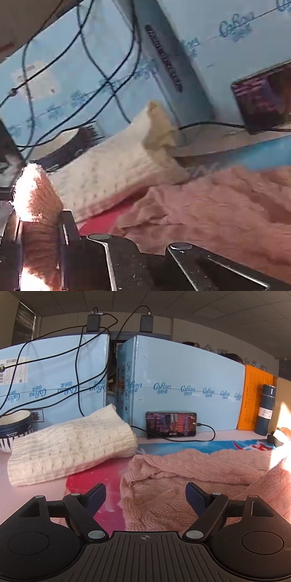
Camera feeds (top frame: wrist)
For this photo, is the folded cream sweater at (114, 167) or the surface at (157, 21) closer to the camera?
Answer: The folded cream sweater at (114, 167).
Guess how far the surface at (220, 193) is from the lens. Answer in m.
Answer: Approximately 0.356m.
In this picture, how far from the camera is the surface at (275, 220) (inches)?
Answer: Approximately 11.7in.
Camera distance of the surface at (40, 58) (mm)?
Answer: Approximately 660mm.
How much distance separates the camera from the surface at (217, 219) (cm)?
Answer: Approximately 33.3cm.
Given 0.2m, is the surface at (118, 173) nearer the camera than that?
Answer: No.
